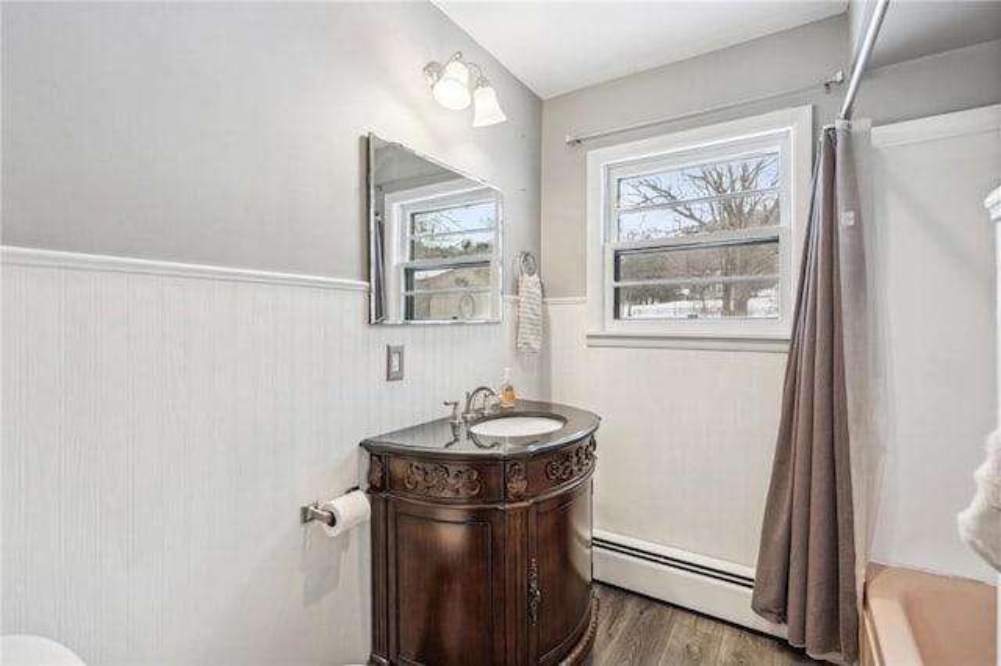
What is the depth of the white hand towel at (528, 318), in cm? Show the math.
Edge pixels: (530, 274), (528, 353)
Physical span ≈ 37.5 cm
Span in the image = sqrt((530 - 528)^2 + (353 - 274)^2) = 79 px
Focal length ≈ 490 px
Distance from the camera = focal length * physical span / span in the image = 490 * 37.5 / 79 = 232.6 cm
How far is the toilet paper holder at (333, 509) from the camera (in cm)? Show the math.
Edge pixels: (300, 522), (365, 499)
Physical span ≈ 19.7 cm
Span in the image = sqrt((365 - 300)^2 + (522 - 499)^2) = 69 px
Distance from the camera = focal length * physical span / span in the image = 490 * 19.7 / 69 = 139.9 cm
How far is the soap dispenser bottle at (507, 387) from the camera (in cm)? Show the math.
Edge pixels: (507, 367), (507, 408)
Physical span ≈ 17.9 cm
Span in the image = 408 - 367 = 41 px
Distance from the camera = focal length * physical span / span in the image = 490 * 17.9 / 41 = 213.9 cm
